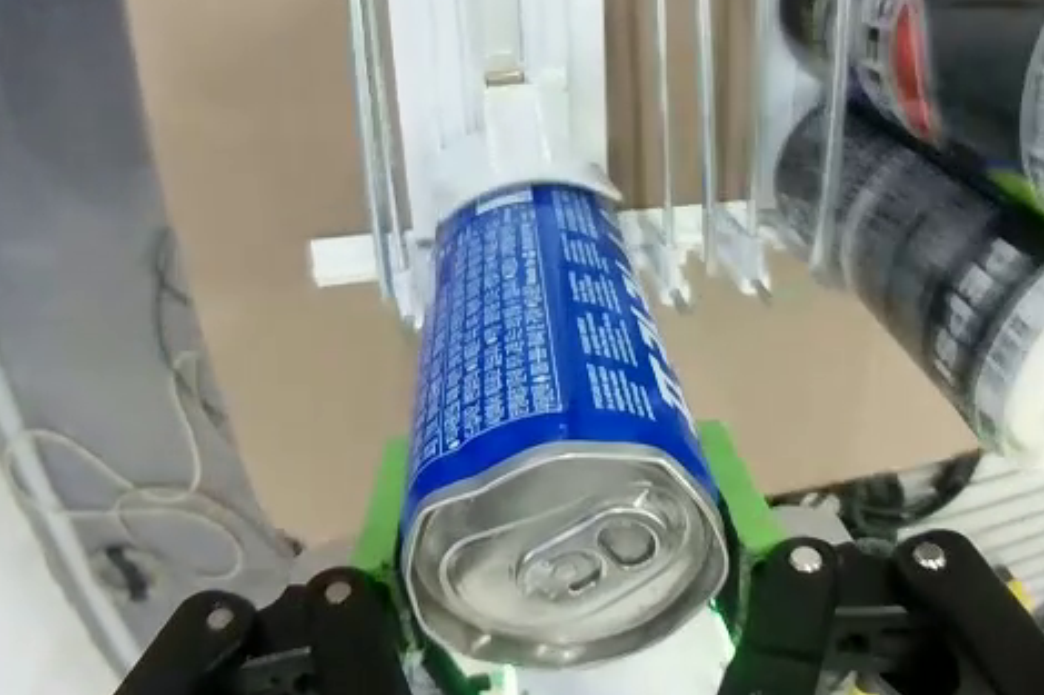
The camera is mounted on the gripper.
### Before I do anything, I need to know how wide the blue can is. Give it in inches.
Something like 1.8 inches.

